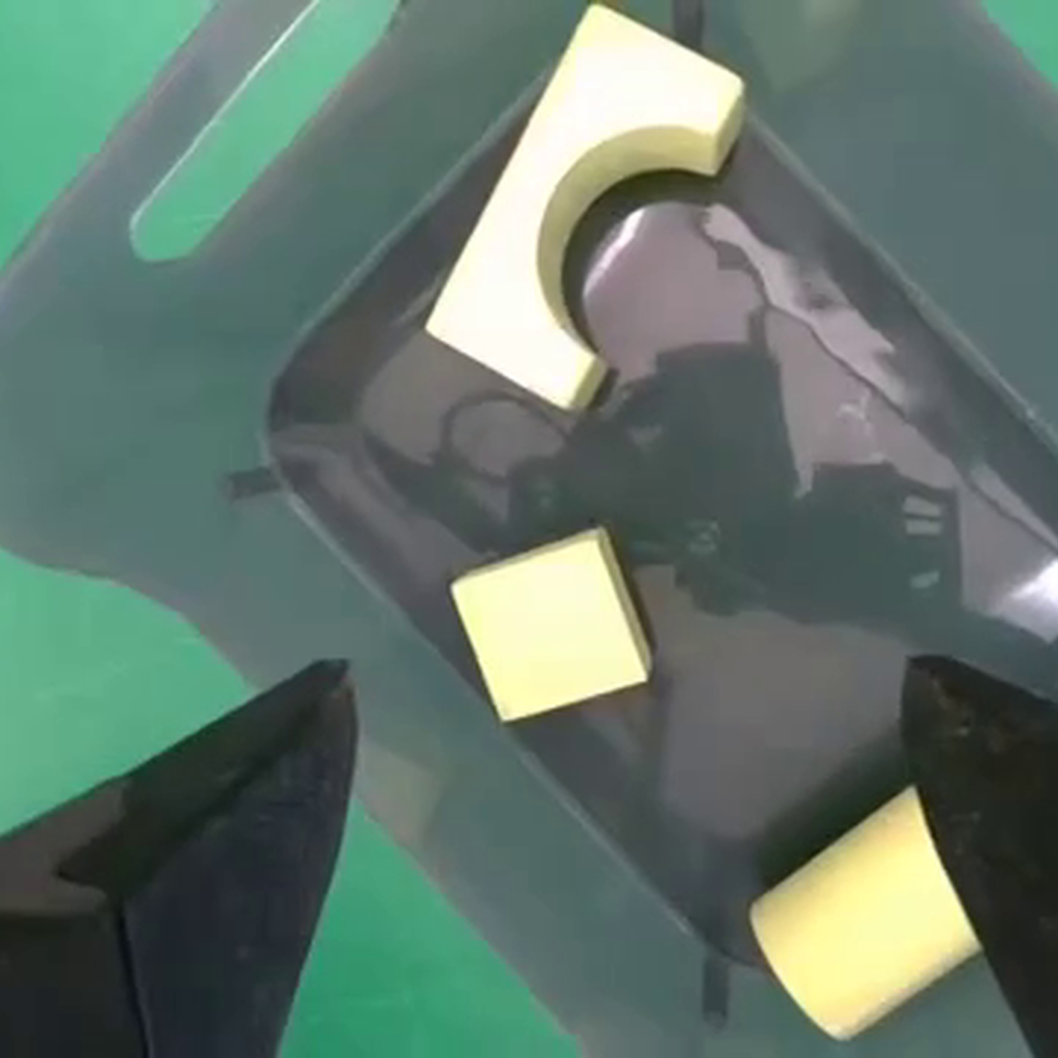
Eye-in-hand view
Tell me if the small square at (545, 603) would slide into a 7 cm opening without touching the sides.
yep
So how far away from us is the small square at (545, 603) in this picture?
Maybe 181 mm.
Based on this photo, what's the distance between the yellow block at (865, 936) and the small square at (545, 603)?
About 82 mm.
